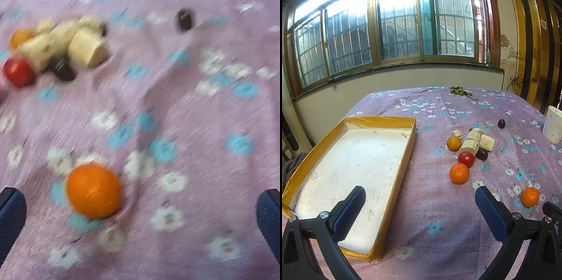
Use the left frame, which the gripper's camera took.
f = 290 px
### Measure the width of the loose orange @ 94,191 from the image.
3.5 cm

